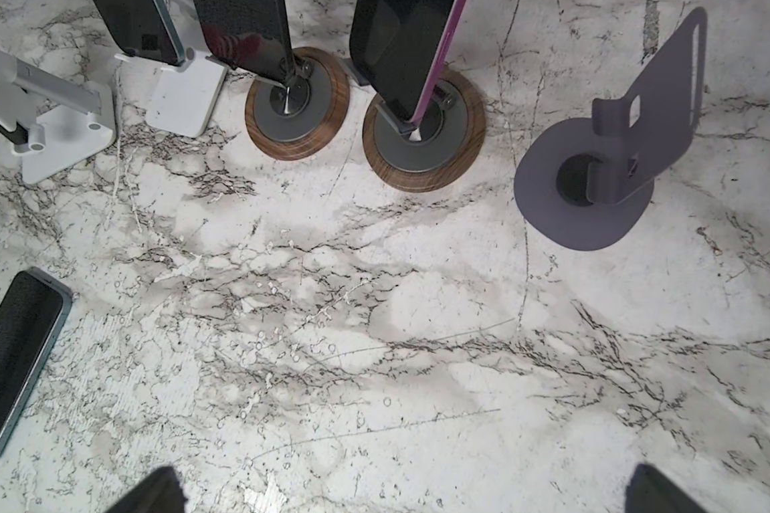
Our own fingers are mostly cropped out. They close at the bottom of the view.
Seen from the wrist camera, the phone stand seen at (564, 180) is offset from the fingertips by 111 mm to the right.
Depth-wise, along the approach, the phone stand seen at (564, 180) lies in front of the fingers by 219 mm.
